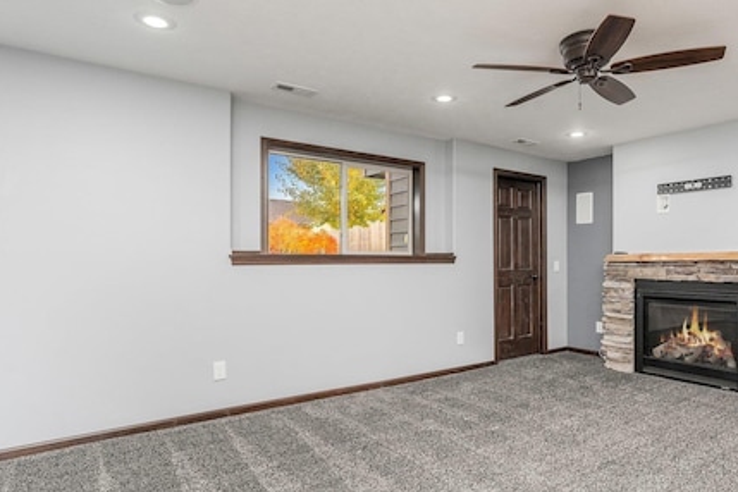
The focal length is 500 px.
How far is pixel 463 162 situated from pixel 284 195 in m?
1.93

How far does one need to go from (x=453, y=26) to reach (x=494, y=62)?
1.84 feet

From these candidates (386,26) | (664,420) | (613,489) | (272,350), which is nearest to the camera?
(613,489)

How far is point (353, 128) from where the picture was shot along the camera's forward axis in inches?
182

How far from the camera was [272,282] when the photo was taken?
13.4 ft

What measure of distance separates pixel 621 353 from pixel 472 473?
3.01m

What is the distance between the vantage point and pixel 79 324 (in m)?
3.37

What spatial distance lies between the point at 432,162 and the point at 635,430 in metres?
3.11

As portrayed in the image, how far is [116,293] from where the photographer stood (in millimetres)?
3484

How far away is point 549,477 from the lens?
2480mm

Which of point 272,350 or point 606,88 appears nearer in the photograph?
point 606,88

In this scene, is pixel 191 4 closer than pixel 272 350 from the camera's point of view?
Yes

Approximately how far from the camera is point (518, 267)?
5.64 meters

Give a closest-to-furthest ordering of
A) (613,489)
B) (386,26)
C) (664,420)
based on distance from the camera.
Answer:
(613,489) < (386,26) < (664,420)

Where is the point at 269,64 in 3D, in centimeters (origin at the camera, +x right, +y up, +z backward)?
(-62, 116, -335)

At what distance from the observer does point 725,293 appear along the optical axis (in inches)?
157

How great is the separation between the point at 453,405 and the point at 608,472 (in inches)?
58.6

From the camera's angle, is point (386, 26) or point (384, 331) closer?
point (386, 26)

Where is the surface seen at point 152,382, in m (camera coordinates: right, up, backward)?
(-1.44, -0.93, -3.59)

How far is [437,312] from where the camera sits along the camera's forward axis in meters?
4.95

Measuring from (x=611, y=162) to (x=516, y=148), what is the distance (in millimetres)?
1174

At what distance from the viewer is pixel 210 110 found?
3850 mm

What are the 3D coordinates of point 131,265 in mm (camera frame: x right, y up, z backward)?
(-1535, -134, -3537)
